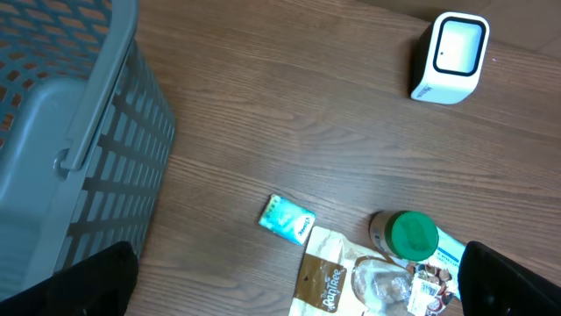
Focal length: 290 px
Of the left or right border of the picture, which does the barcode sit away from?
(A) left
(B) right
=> (A)
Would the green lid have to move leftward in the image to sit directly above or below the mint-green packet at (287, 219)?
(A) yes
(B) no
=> (A)
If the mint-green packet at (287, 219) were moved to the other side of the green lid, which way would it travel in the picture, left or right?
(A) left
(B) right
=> (B)
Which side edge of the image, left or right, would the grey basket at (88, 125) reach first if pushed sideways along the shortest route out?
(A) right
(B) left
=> (B)
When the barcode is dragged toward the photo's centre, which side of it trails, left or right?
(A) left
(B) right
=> (B)
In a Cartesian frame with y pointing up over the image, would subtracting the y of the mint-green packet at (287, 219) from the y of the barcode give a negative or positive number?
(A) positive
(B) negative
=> (B)
